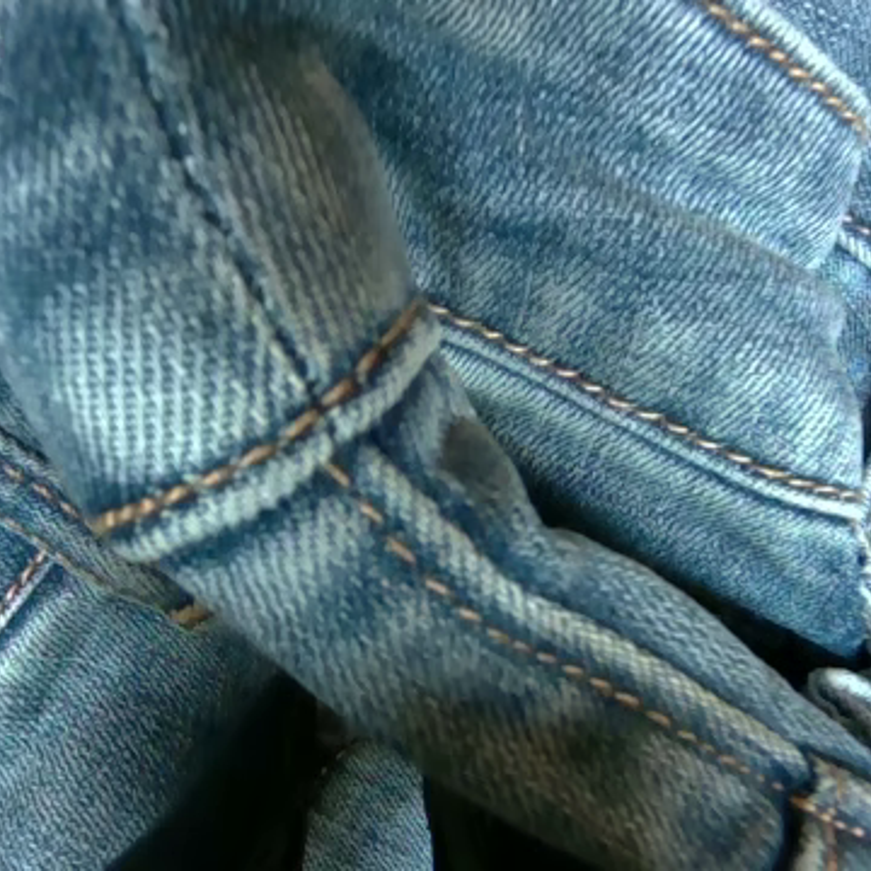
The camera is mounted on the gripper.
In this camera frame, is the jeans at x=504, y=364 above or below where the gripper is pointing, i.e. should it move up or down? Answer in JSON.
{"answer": "up"}

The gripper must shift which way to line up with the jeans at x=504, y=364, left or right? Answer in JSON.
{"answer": "right"}

